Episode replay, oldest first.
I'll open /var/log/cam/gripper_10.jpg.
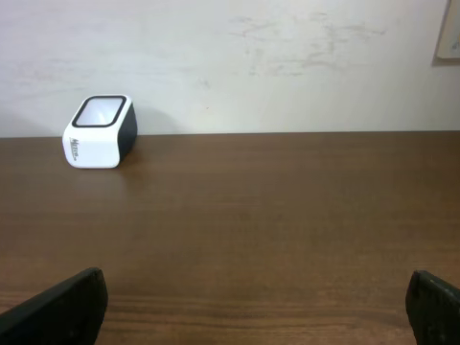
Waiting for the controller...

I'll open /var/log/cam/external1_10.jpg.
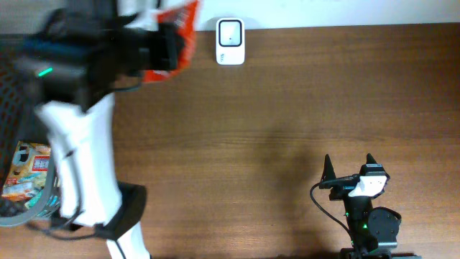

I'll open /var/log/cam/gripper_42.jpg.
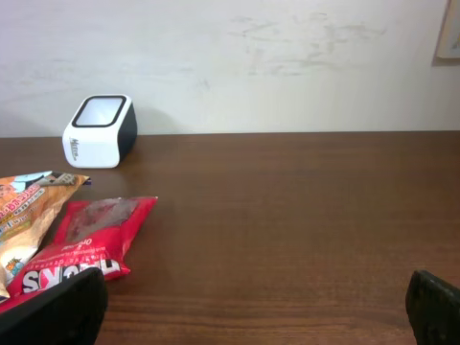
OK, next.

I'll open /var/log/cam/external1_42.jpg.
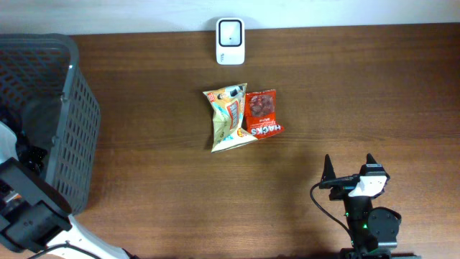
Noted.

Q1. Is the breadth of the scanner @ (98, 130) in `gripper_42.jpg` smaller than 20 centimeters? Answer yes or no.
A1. yes

